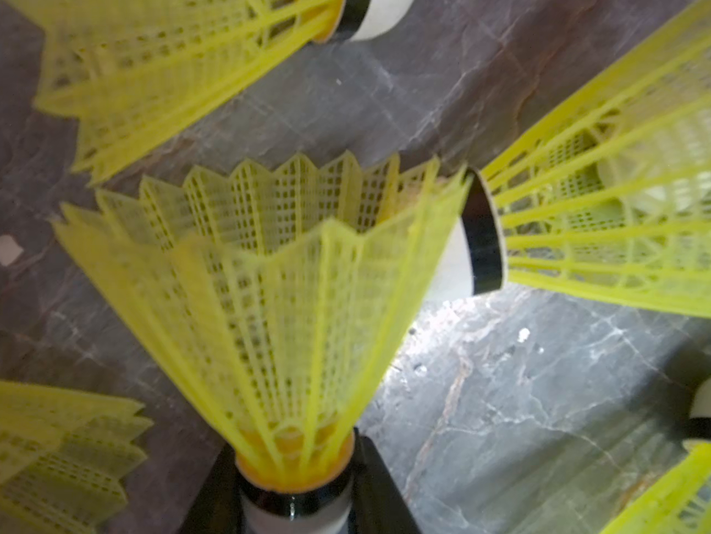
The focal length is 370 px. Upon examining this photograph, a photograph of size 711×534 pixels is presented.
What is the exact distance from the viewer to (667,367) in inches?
4.88

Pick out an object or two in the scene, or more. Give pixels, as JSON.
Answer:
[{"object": "shuttlecock", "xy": [276, 307]}]

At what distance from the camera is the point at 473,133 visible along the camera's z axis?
0.341 ft

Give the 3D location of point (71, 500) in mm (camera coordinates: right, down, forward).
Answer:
(-71, 55, 85)

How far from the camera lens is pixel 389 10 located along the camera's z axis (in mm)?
77

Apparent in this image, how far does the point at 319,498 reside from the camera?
0.238 feet

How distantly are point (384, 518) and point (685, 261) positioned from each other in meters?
0.067

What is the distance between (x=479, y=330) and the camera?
110mm

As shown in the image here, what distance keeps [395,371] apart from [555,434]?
0.050 meters

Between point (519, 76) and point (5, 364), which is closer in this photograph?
point (5, 364)

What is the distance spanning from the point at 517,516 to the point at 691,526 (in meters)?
0.036

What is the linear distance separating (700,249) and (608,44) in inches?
2.63

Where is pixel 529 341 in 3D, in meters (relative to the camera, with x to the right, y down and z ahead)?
(0.047, 0.019, 0.113)

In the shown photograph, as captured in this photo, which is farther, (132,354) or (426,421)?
(426,421)

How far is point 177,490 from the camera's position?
9.4cm

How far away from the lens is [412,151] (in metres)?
0.100

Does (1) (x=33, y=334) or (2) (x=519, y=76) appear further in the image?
(2) (x=519, y=76)

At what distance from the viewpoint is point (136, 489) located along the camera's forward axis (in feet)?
0.300
